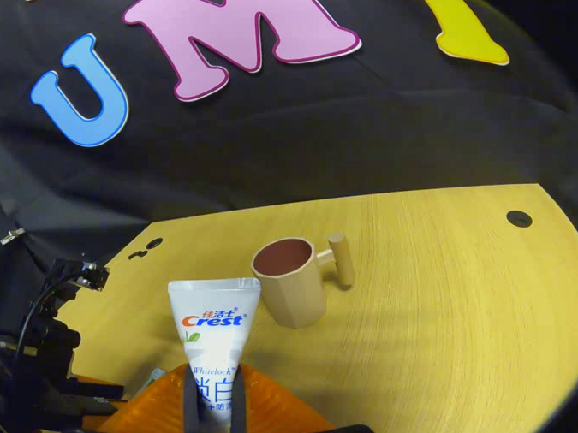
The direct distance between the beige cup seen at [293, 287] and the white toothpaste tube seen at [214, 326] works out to 6.9 inches.
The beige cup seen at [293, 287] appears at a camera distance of 11.3 inches.
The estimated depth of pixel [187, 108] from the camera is 19.6 inches.
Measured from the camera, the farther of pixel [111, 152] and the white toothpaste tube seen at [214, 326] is pixel [111, 152].
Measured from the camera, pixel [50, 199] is 28.3 inches away.
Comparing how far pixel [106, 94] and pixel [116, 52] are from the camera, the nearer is pixel [116, 52].
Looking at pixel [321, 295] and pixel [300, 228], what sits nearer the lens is pixel [321, 295].
